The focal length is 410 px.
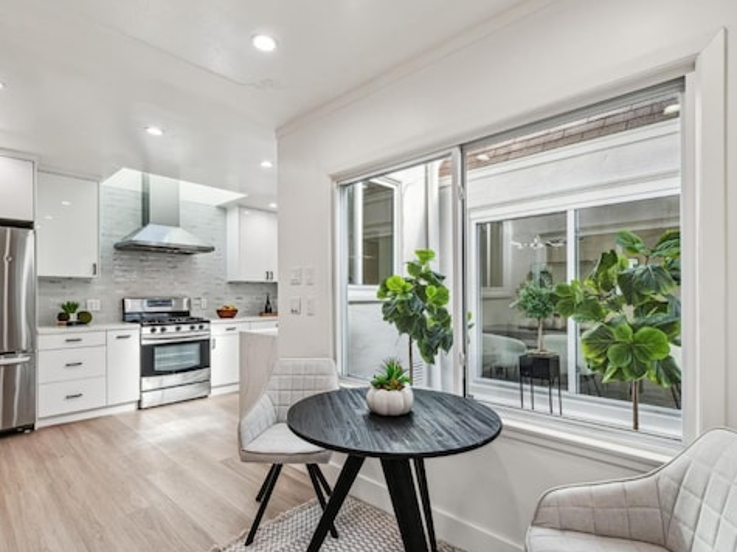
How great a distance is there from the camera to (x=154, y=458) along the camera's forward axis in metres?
3.00

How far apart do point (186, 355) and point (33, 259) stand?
67.8 inches

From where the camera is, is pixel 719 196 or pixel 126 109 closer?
pixel 719 196

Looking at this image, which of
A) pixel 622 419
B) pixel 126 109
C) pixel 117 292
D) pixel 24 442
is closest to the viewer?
pixel 622 419

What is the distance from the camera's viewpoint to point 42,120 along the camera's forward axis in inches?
115

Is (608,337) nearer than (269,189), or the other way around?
(608,337)

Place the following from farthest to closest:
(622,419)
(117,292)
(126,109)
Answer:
(117,292), (126,109), (622,419)

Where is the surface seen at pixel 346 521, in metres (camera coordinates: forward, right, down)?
(2.20, -0.12, 1.35)

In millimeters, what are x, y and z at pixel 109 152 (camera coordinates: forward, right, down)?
(3571, -2250, -1061)

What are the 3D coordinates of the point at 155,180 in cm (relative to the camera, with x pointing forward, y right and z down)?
(485, -251, -111)

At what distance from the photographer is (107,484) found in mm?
2566

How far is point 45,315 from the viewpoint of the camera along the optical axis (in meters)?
4.20

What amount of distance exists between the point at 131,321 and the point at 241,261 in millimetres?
1521

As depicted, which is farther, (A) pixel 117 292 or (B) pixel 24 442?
(A) pixel 117 292

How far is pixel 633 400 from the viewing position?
5.50 feet

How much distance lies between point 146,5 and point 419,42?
1.24 meters

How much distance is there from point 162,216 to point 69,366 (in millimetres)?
1901

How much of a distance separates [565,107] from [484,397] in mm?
1374

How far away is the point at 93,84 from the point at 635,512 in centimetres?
330

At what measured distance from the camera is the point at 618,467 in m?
1.55

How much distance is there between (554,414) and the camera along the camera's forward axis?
1.86 m

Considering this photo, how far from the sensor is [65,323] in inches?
164

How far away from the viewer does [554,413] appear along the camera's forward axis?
1867 mm
